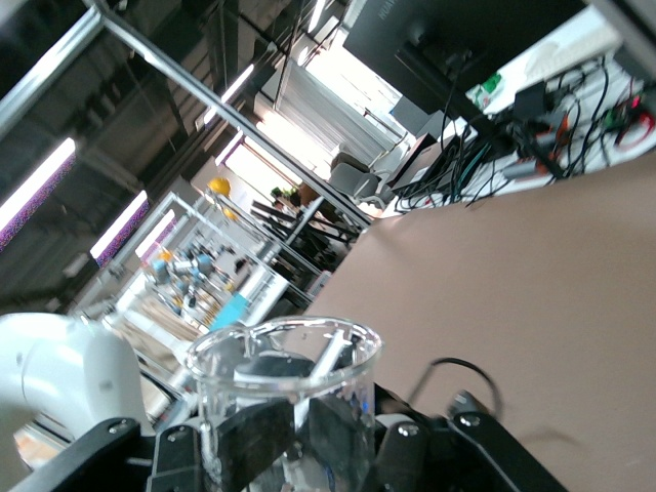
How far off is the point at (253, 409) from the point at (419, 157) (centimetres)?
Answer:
roughly 131.6 cm
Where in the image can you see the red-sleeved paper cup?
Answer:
not in this picture
